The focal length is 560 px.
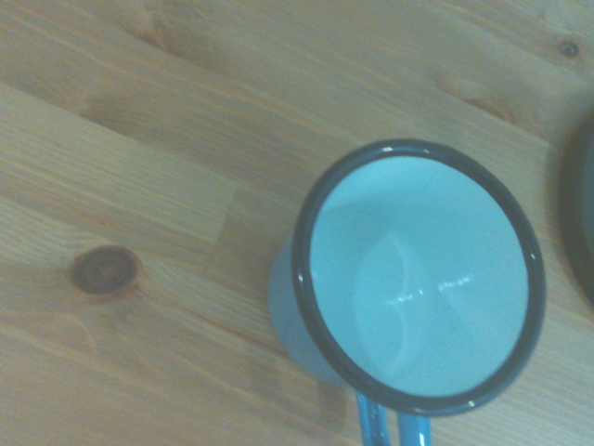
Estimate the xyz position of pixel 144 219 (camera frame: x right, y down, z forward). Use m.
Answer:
(-0.067, -0.005, 0.252)

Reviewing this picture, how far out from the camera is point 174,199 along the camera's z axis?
0.843ft

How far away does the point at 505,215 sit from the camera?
0.202 meters

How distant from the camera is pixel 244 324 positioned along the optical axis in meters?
0.251

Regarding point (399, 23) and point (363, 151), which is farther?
point (399, 23)

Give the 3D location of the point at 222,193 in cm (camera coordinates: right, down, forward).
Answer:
(-3.4, -1.7, 26.3)

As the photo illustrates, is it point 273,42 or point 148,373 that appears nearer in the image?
point 148,373

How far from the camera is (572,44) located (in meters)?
0.327

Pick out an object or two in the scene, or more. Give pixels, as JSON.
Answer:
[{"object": "mug", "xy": [418, 280]}]

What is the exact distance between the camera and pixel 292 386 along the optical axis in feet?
0.819

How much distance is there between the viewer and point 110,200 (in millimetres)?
251

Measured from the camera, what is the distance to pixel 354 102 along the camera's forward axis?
0.288 metres

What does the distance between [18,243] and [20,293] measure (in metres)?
0.021

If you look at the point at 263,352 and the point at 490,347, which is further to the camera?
the point at 263,352

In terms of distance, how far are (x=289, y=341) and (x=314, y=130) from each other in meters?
0.106

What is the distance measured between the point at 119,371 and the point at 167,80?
0.135 metres

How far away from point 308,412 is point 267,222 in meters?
0.087

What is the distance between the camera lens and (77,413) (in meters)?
0.229
